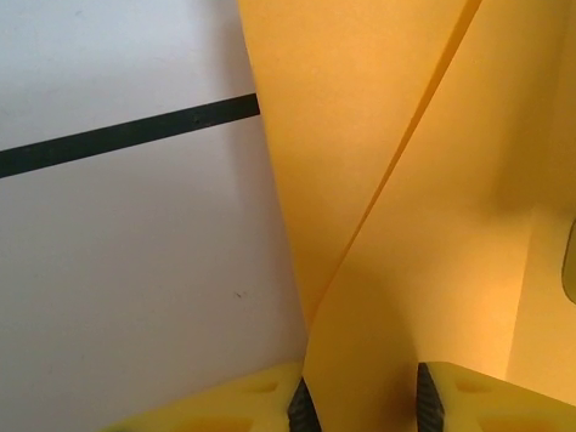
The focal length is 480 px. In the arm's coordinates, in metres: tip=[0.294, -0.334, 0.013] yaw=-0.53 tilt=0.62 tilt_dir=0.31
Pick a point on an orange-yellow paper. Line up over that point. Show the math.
Orange-yellow paper: pixel (450, 107)
Going straight down, the gripper lands at: (367, 382)
Error right in the image ~ 0.017 m
Error up in the image ~ 0.055 m
Image right, in the arm's axes = (cos(yaw), sin(yaw)) = (cos(-0.53), sin(-0.53)) = (0.863, -0.506)
Image up, in the arm's axes = (-sin(yaw), cos(yaw)) = (0.506, 0.863)
Move = error right * image right + error up * image up = 0.017 * (0.863, -0.506) + 0.055 * (0.506, 0.863) = (0.043, 0.039) m
Goal = tip + move = (0.294, -0.334) + (0.043, 0.039) = (0.337, -0.295) m
Length of the move = sqrt(0.043**2 + 0.039**2) = 0.058 m
Lined up already (within 0.02 m)? 0.058 >= 0.02, so no
